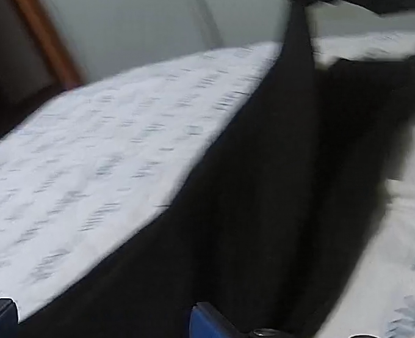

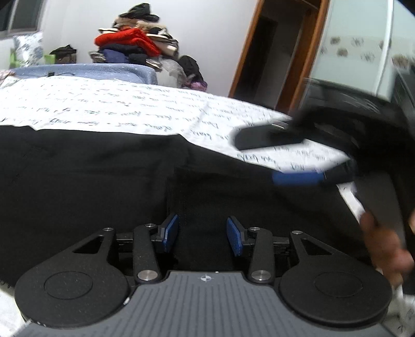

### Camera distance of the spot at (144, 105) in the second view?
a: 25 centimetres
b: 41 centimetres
b: 41 centimetres

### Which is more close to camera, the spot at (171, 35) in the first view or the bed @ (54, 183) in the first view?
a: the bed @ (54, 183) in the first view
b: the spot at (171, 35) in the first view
a: the bed @ (54, 183) in the first view

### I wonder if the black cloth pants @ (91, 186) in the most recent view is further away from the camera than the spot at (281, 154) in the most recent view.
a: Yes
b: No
b: No

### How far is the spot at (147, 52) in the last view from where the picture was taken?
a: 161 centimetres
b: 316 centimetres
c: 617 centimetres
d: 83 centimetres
a: 161 centimetres

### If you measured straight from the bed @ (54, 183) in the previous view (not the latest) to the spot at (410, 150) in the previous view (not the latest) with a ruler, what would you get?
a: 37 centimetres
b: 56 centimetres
a: 37 centimetres

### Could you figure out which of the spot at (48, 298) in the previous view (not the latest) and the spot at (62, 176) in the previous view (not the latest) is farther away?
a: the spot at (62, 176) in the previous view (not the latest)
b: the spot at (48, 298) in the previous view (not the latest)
a: the spot at (62, 176) in the previous view (not the latest)

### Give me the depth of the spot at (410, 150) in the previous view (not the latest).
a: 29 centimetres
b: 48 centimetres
a: 29 centimetres

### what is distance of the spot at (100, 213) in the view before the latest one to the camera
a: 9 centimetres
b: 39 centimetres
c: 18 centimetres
b: 39 centimetres

